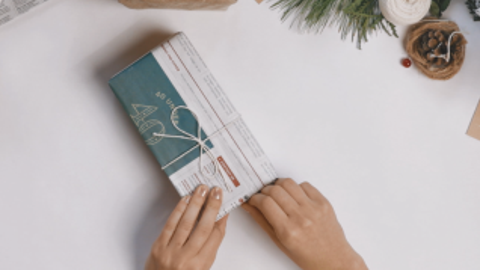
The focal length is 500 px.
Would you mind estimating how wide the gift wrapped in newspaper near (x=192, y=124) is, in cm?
11.0cm.

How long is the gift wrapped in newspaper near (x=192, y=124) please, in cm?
21.0cm.

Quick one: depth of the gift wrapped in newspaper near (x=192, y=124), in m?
0.588m.

